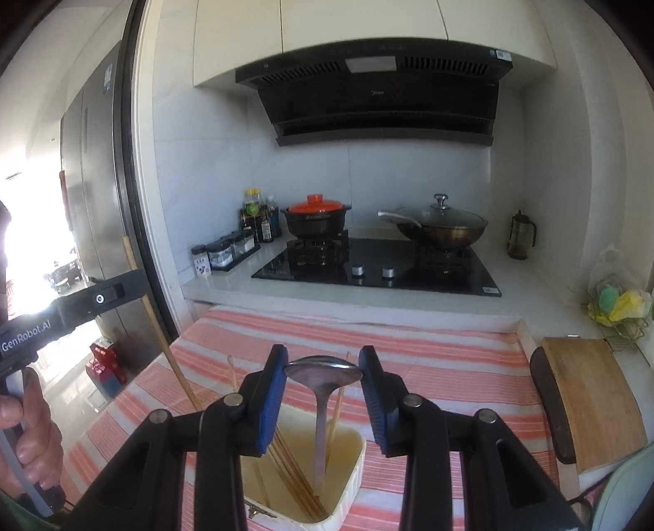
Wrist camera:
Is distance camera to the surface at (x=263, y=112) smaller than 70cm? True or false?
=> False
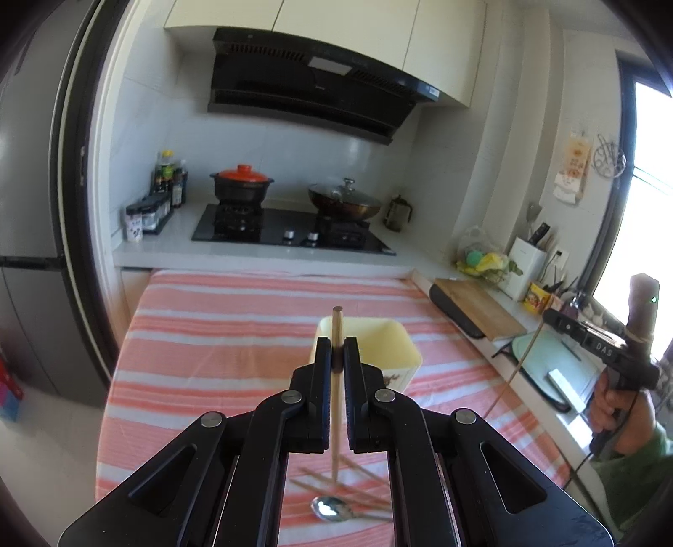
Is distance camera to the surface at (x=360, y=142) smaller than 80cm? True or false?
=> False
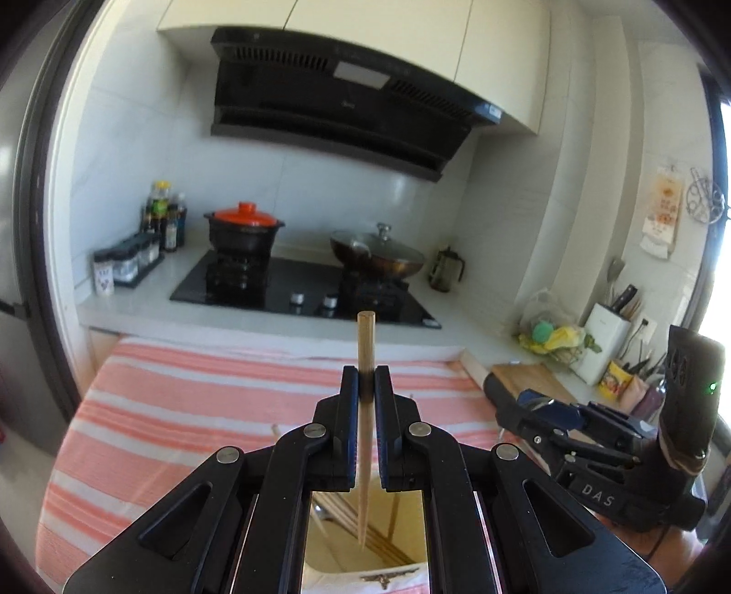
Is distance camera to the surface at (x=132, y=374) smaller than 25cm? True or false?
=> False
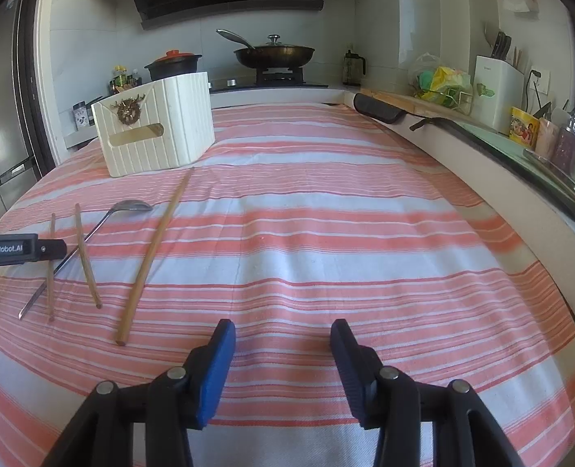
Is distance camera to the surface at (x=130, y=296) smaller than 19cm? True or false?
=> True
